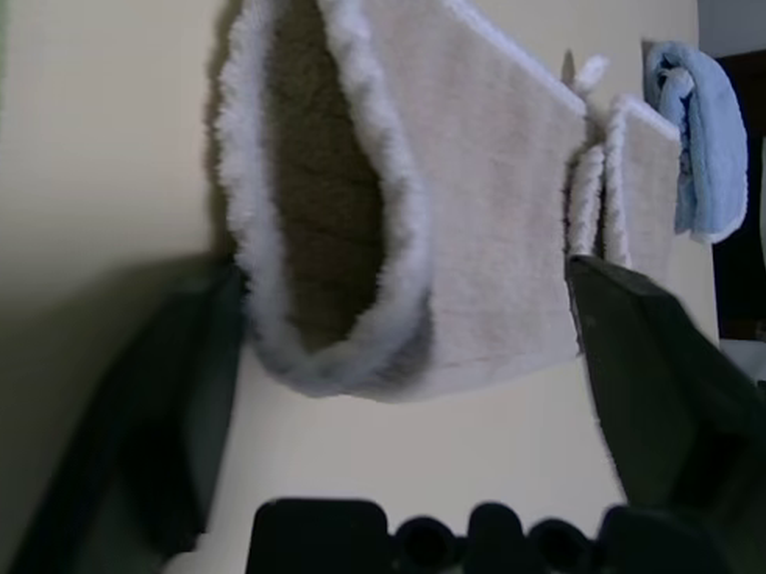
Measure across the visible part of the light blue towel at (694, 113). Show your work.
Physical span ≈ 14.5 cm
Edges: (678, 42), (724, 238)
Span in the image = √((724 - 678)² + (238 - 42)²) = 201 px
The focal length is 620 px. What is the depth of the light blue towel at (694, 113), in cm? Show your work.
Distance = focal length · physical span / span in the image = 620 · 14.5 / 201 = 44.7 cm
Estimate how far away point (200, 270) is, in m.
0.117
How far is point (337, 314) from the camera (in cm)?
12.9
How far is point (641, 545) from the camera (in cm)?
6.2
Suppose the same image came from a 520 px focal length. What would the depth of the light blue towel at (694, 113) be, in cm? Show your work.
Distance = focal length · physical span / span in the image = 520 · 14.5 / 201 = 37.5 cm
